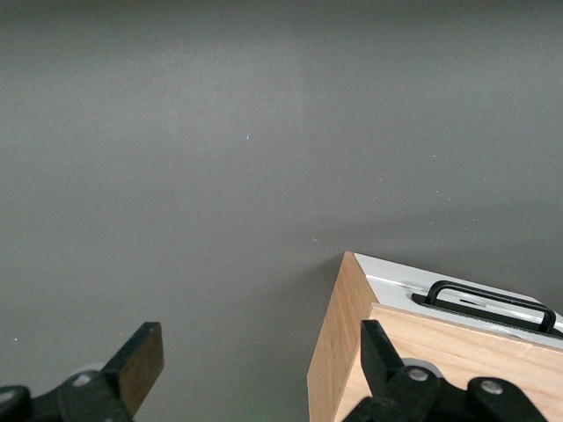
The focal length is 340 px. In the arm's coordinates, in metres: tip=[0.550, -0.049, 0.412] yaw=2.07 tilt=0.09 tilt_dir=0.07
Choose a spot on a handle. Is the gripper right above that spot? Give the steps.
Handle: at (546, 327)
Spot straight below the gripper: (287, 210)
Gap right in the image ≈ 0.327 m
Gap up in the image ≈ -0.129 m
Image right, in the arm's axes = (cos(yaw), sin(yaw)) = (cos(2.07), sin(2.07)) = (-0.479, 0.878)
Image up, in the arm's axes = (-sin(yaw), cos(yaw)) = (-0.878, -0.479)
Move = gap right × image right + gap up × image up = 0.327 × (-0.479, 0.878) + (-0.129) × (-0.878, -0.479) = (-0.043, 0.349) m
Target = tip + move = (0.550, -0.049) + (-0.043, 0.349) = (0.507, 0.300) m
Length of the move = √((-0.043)² + 0.349²) = 0.352 m
Lined up (within 0.02 m)? 0.352 ≥ 0.02, so no
